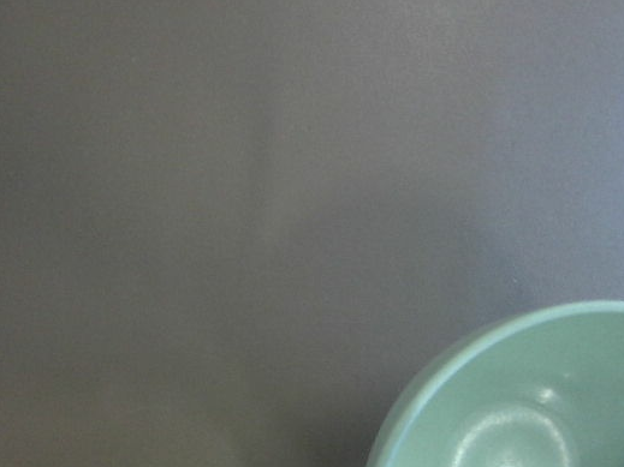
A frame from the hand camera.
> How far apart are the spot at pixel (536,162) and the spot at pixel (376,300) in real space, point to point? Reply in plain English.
Between the spot at pixel (536,162) and the spot at pixel (376,300), the distance is 9.2 cm.
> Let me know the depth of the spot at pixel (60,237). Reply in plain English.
Looking through the camera, the spot at pixel (60,237) is about 19.5 cm away.
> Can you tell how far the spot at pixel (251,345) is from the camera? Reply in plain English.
Along the camera's viewing axis, the spot at pixel (251,345) is 20.6 cm out.
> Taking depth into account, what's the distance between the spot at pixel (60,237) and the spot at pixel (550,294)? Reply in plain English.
The Euclidean distance from the spot at pixel (60,237) to the spot at pixel (550,294) measures 19.2 cm.
